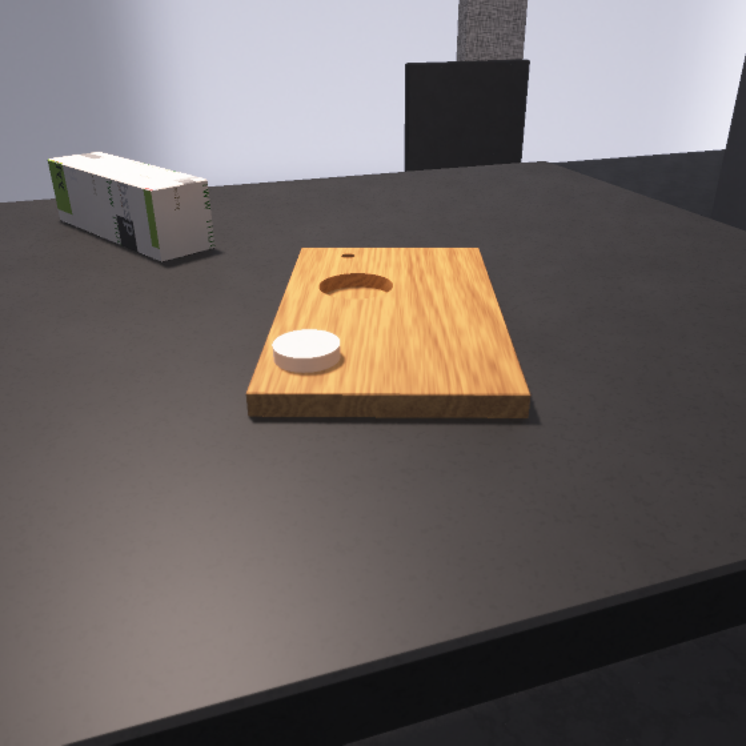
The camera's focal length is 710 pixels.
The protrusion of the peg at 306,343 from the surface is 0.7 cm.
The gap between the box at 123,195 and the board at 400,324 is 7.6 cm.
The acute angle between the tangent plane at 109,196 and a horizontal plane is 90°.
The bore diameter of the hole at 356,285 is 4.4 cm.
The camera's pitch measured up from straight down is 63°.
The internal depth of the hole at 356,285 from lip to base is 0.9 cm.
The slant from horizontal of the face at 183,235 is 90°.
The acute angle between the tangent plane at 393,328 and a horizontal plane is 0°.
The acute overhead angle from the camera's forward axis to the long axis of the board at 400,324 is 2°.
